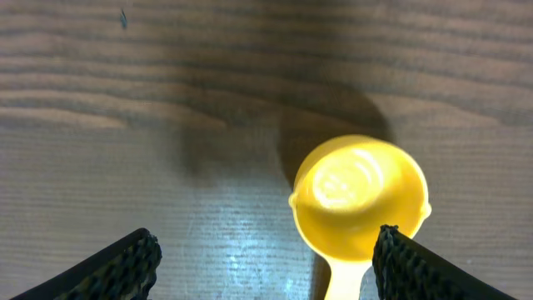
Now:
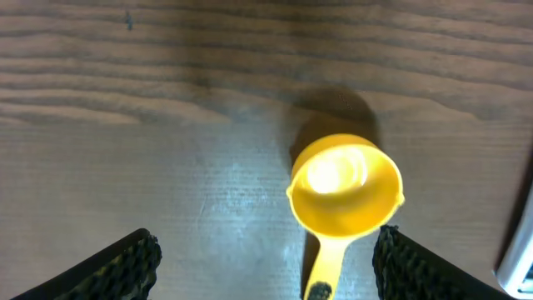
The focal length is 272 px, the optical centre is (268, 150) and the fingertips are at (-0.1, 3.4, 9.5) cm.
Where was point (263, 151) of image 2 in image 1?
[262, 160]
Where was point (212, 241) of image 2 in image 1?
[200, 271]
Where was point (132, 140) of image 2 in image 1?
[116, 146]
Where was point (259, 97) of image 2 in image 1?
[258, 100]
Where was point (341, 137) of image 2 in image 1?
[353, 137]
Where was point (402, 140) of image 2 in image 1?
[419, 148]
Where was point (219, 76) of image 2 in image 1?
[215, 76]
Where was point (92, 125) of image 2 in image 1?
[75, 129]
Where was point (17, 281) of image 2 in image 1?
out of view
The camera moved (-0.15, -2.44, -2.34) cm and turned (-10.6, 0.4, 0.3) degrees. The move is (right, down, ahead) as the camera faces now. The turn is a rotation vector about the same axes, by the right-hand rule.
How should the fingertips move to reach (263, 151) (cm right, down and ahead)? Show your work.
Match in image 1: (262, 160)
Lens distortion: small
Corrected for the turn = (262, 160) rotated by (10.6, -0.4, -0.3) degrees = (260, 109)
Parallax in y = 109 - 151 = -42 px
Pixels from centre = 109 - 150 = -41 px
Depth = (focal length * move down - pixels from centre * move ahead) / parallax = (272 * (-2.44) - (-41) * (-2.34)) / (-42) = (-663.68 - 95.94) / (-42) = -759.62 / (-42) = 18.1 cm
Right of the camera = (x - centre x) * depth / focal length = (263 - 268) * 18.1 / 272 = -0.3 cm
Down from the camera = (y - centre y) * depth / focal length = (151 - 150) * 18.1 / 272 = 0.1 cm
From the fingertips = (right, down, depth) - fingertips = (-0.3, 0.1, 18.1) - (-0.1, 3.4, 9.5) = (-0.2, -3.3, 8.6) cm
Between the fingers? no
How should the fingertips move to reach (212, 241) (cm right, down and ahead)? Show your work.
Match in image 1: (200, 271)
Lens distortion: small
Corrected for the turn = (200, 271) rotated by (10.6, -0.4, -0.3) degrees = (203, 215)
Parallax in y = 215 - 241 = -26 px
Pixels from centre = 215 - 150 = 65 px
Depth = (focal length * move down - pixels from centre * move ahead) / parallax = (272 * (-2.44) - 65 * (-2.34)) / (-26) = (-663.68 - (-152.1)) / (-26) = -511.58 / (-26) = 19.7 cm
Right of the camera = (x - centre x) * depth / focal length = (212 - 268) * 19.7 / 272 = -4.1 cm
Down from the camera = (y - centre y) * depth / focal length = (241 - 150) * 19.7 / 272 = 6.6 cm
From the fingertips = (right, down, depth) - fingertips = (-4.1, 6.6, 19.7) - (-0.1, 3.4, 9.5) = (-4.0, 3.2, 10.2) cm
Between the fingers? no
